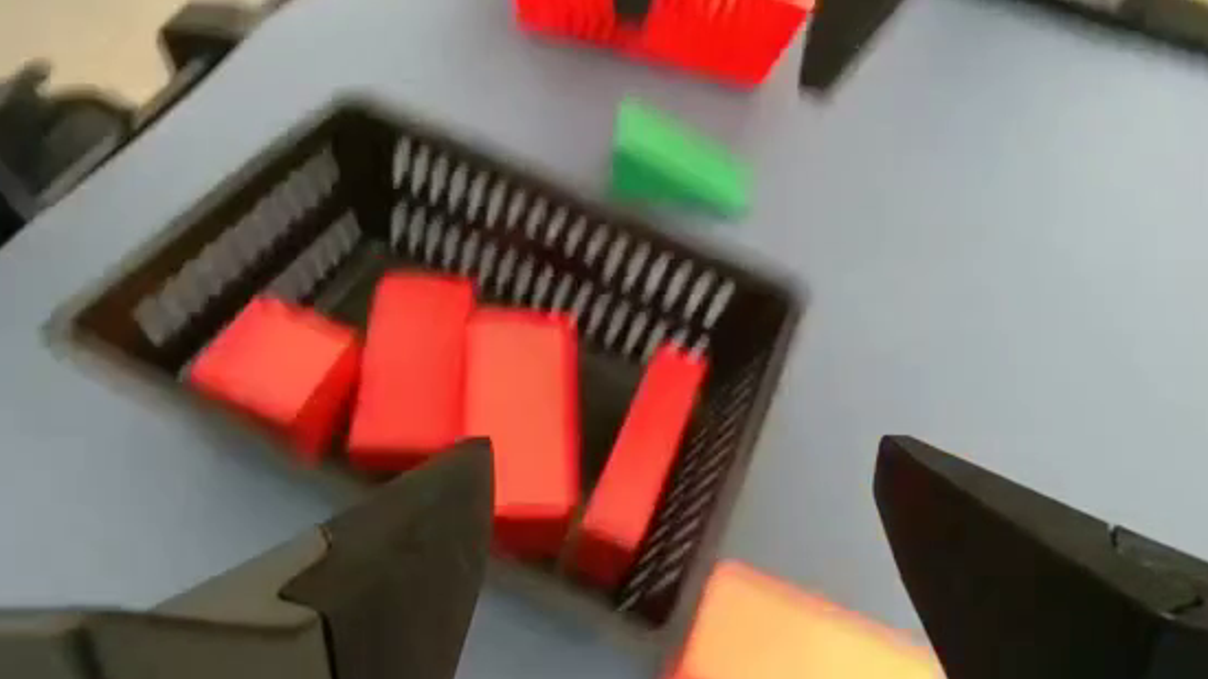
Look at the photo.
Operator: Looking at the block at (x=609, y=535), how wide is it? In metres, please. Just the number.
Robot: 0.015
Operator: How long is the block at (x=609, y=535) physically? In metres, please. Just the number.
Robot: 0.067
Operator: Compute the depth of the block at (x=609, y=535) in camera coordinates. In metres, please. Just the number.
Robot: 0.171
